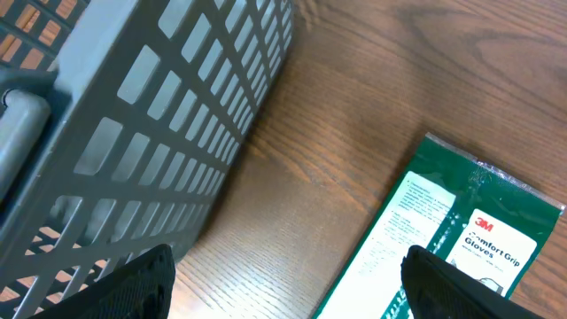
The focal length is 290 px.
The estimated depth of the package from the camera is 28 centimetres.
The lateral correction needed for the package is to the right.
